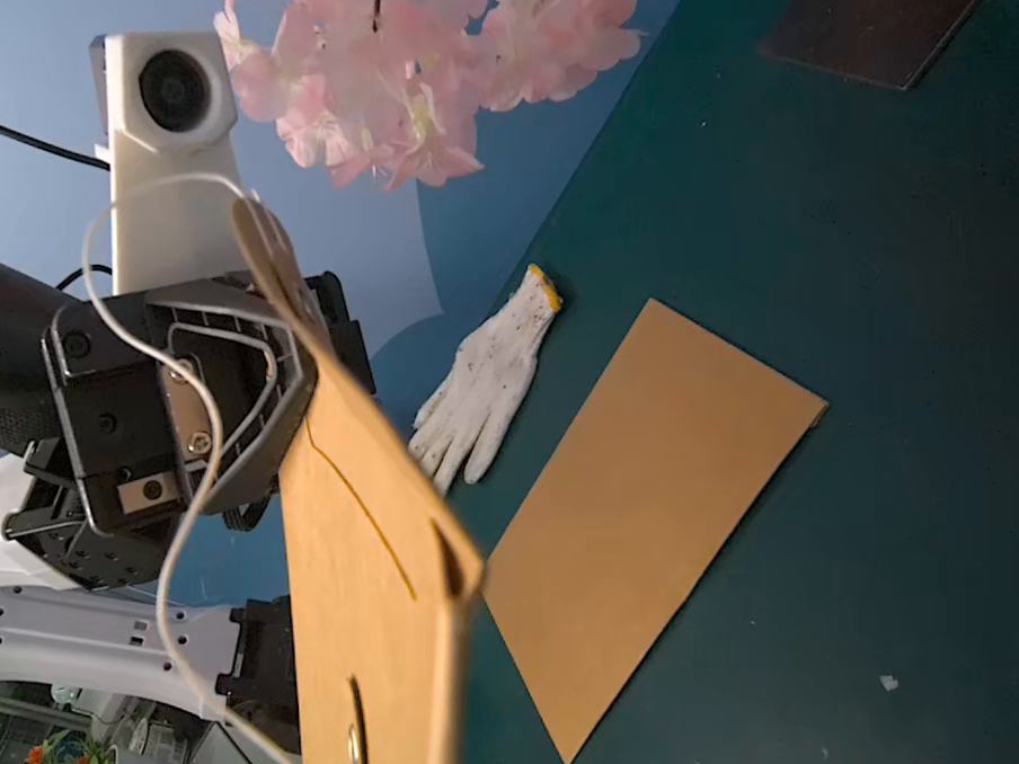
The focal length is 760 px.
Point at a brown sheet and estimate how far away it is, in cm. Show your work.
Location: (688, 429)
Edges: (516, 663), (739, 352)
Apparent size = sqrt((739 - 516)^2 + (663 - 352)^2) = 383 px
Actual size: about 23.3 cm
Distance = focal length * actual size / apparent size = 760 * 23.3 / 383 = 46.2 cm
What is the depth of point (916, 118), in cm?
39.7
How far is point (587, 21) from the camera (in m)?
0.334
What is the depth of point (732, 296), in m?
0.467
